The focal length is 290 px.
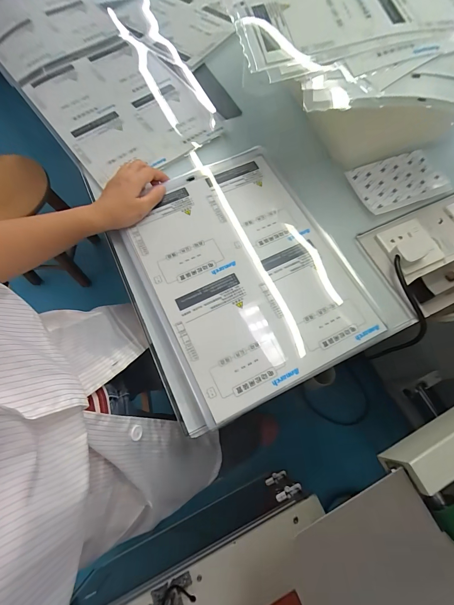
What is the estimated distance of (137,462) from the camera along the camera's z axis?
0.405 metres

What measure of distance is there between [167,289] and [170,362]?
4.18 inches

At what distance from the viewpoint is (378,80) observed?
0.394m

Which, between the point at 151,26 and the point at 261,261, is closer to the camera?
the point at 261,261

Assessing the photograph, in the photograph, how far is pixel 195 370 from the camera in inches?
15.50

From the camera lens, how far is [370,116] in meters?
0.409

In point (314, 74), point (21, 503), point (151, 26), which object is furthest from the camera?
point (151, 26)

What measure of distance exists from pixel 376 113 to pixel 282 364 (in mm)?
366

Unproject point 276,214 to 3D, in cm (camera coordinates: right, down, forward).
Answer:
(8.1, -14.4, 48.2)

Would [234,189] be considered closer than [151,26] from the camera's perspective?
Yes

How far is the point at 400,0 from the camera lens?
17.02 inches

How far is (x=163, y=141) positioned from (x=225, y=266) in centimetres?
32.6

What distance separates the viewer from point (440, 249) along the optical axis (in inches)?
19.90

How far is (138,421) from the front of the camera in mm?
409

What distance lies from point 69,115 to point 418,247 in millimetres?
743

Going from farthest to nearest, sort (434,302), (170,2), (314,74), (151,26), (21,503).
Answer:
(151,26)
(170,2)
(434,302)
(314,74)
(21,503)

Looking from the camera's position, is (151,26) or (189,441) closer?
(189,441)

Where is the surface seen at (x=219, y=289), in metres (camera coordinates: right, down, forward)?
(-0.011, -0.020, 0.437)

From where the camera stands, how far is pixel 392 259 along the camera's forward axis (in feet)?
1.602

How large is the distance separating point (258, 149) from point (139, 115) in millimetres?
272

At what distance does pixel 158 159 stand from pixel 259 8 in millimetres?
294

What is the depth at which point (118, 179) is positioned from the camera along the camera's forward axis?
0.453 m

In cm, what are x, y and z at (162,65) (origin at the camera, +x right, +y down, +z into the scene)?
(-16.3, -60.1, 74.6)
